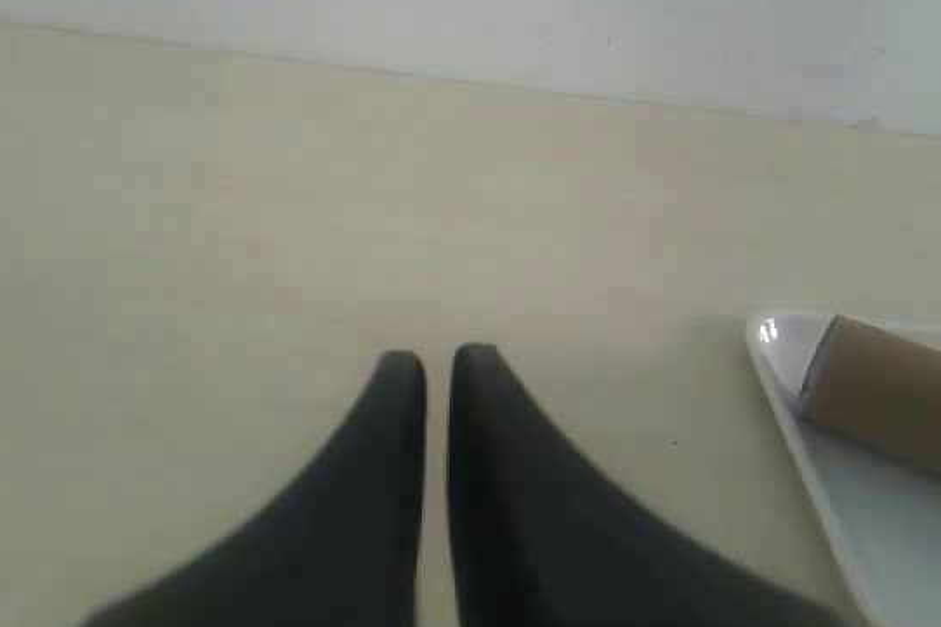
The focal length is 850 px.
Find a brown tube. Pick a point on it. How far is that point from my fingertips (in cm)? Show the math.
Where the fingertips would meet: pixel (449, 448), depth ≈ 12.0 cm
Brown tube: pixel (910, 402), depth ≈ 36.5 cm
Forward = object depth - fingertip depth = 36.5 - 12.0 = 24.5 cm
Right of the fingertips ≈ 19.8 cm
Down from the fingertips ≈ 4.5 cm
Total distance = √(forward² + right² + down²) = √(24.5² + 19.8² + 4.5²) = 31.8 cm
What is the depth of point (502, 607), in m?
0.07
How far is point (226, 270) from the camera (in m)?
0.45
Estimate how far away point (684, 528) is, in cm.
33.9
